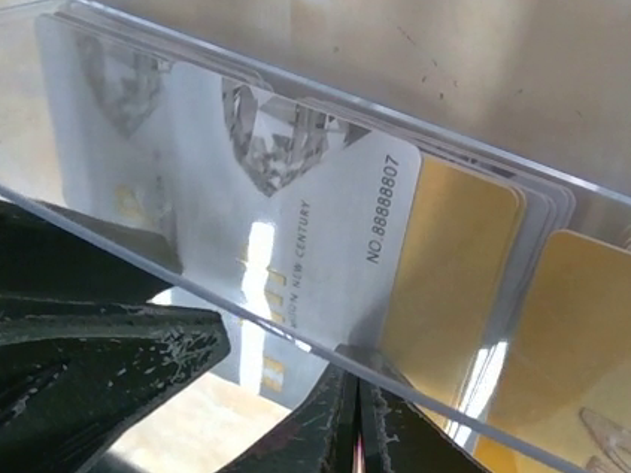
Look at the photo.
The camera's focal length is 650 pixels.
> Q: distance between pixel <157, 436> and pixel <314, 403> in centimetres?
15.7 cm.
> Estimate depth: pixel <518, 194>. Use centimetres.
11.1 cm.
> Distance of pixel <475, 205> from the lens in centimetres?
11.5 cm.
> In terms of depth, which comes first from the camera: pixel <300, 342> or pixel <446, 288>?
Pixel <446, 288>.
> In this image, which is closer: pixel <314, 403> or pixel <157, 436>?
Pixel <314, 403>.
